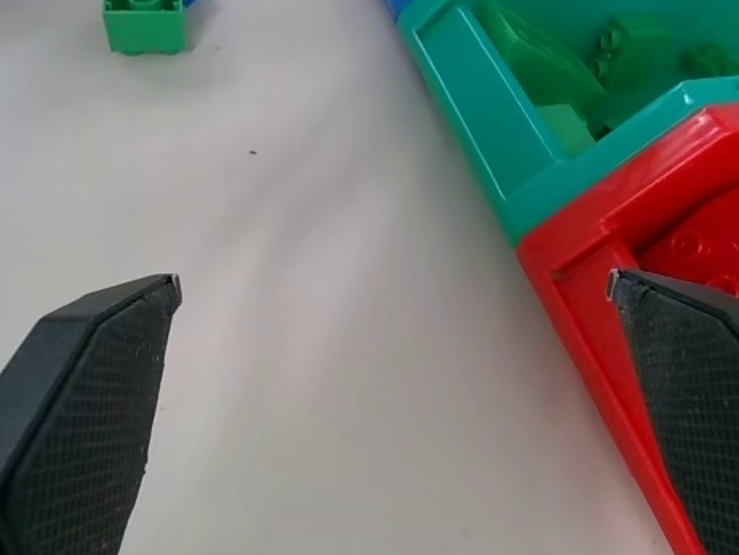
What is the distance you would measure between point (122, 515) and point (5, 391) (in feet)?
0.08

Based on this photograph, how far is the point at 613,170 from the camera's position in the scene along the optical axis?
184mm

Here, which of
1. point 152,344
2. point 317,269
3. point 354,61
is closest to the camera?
point 152,344

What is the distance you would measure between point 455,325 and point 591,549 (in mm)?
74

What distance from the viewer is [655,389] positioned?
0.302 feet

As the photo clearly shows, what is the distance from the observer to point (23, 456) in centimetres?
5.9

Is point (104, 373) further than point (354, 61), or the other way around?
point (354, 61)

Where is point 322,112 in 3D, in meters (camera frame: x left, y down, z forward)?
(0.020, -0.070, 0.263)

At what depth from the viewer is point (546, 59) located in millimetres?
245

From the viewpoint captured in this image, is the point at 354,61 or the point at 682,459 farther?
the point at 354,61

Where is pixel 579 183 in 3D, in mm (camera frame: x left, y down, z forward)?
(-64, -29, 192)

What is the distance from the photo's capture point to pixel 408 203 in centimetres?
23.8

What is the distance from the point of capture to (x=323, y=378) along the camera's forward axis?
19.3 cm

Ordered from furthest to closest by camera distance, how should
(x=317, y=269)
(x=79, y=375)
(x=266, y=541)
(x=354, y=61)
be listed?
(x=354, y=61)
(x=317, y=269)
(x=266, y=541)
(x=79, y=375)

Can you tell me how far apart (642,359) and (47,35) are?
0.901 ft

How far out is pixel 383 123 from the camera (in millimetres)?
264

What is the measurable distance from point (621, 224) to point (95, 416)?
5.93 inches

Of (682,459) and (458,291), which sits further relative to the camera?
(458,291)

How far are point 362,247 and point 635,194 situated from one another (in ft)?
0.30

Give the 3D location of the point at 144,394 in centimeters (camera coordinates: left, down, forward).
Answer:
(3.1, 1.6, 8.7)

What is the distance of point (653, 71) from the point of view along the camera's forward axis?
0.971 feet

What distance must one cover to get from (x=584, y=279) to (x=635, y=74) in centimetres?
15.8

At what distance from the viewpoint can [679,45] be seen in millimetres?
306
